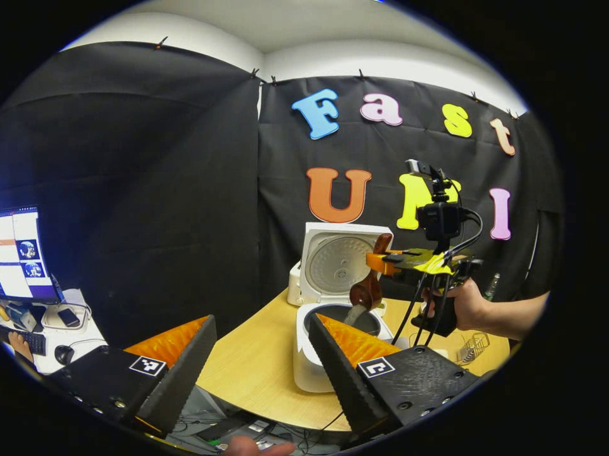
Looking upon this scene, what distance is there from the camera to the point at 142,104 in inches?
16.08

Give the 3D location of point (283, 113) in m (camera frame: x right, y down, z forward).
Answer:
(-0.089, -0.726, 0.953)

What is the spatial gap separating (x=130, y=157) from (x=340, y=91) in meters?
1.067

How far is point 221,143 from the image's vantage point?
2.557ft

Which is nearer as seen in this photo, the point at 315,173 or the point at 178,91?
the point at 178,91

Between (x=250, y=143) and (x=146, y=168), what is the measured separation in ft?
1.830

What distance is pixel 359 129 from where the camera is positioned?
884 millimetres

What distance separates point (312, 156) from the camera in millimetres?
964

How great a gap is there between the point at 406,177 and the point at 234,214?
2.766ft

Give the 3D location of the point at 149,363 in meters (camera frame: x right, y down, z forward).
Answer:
(-0.067, 0.072, 0.051)

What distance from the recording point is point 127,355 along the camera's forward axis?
49 millimetres

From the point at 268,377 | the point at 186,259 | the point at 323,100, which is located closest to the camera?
the point at 268,377

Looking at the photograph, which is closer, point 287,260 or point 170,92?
point 170,92

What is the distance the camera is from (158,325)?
0.591 m

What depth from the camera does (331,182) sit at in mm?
952

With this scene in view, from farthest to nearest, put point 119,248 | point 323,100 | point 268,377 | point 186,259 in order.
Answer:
point 323,100, point 186,259, point 119,248, point 268,377

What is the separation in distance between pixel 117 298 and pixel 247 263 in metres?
0.674

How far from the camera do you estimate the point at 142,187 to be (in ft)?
1.698

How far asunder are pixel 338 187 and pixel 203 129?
0.686 metres

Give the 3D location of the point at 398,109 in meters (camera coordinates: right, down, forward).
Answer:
(0.521, -0.687, 0.797)

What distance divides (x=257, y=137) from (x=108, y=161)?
0.756m

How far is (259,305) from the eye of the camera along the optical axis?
1125 millimetres
